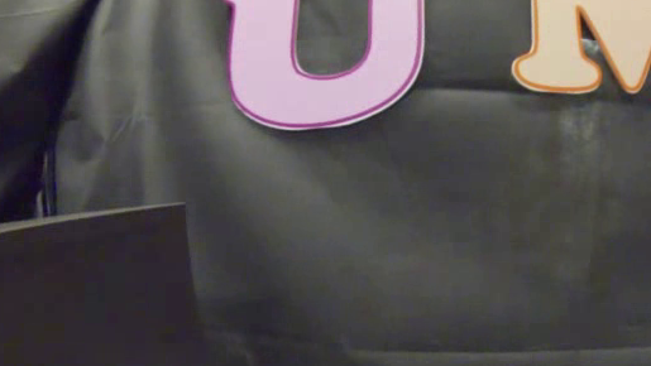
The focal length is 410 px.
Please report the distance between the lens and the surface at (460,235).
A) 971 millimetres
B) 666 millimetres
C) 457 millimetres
C) 457 millimetres
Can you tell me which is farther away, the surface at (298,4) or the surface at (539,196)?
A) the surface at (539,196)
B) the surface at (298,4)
B) the surface at (298,4)
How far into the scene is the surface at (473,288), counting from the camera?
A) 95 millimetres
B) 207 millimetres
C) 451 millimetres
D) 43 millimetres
C) 451 millimetres
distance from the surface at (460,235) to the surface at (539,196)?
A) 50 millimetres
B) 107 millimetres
B) 107 millimetres
